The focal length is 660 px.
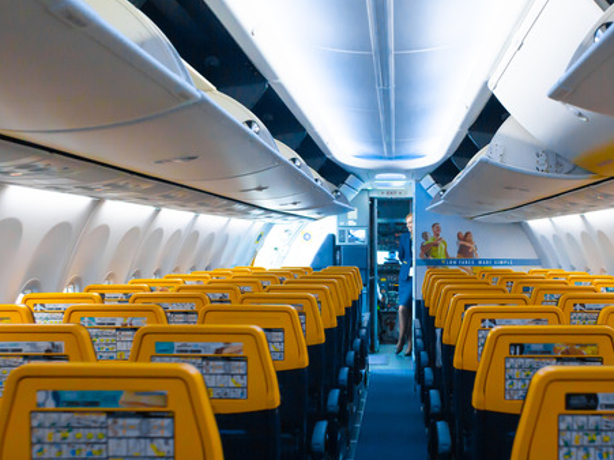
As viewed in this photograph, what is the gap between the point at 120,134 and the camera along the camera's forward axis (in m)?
4.34

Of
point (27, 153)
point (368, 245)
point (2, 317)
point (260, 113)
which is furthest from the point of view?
point (368, 245)

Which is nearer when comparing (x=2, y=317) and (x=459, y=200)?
(x=2, y=317)

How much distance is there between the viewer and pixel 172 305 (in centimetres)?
507

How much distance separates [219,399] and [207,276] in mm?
6700

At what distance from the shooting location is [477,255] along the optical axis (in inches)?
683

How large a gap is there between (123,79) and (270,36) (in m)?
3.57

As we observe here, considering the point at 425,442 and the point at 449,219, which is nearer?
the point at 425,442

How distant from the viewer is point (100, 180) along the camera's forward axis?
21.9 feet

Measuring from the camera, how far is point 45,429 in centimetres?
200

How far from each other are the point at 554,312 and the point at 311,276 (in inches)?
210

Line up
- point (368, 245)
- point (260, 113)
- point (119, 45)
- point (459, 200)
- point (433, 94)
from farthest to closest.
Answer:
point (368, 245), point (459, 200), point (260, 113), point (433, 94), point (119, 45)

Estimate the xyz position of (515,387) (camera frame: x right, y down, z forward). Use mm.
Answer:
(879, 665, 2708)

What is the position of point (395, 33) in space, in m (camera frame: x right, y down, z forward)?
(0.78, -1.74, 5.74)

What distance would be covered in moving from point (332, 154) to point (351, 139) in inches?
48.7

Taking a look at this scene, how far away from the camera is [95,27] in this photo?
2256mm

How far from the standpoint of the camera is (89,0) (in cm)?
366

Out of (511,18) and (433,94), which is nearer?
(511,18)

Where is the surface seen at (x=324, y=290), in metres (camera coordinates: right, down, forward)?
(0.18, 0.57, 6.24)

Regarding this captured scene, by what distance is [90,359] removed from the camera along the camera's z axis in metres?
2.95

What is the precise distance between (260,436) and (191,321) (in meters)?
2.01

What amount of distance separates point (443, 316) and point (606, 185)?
9.43 feet

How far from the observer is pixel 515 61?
578cm
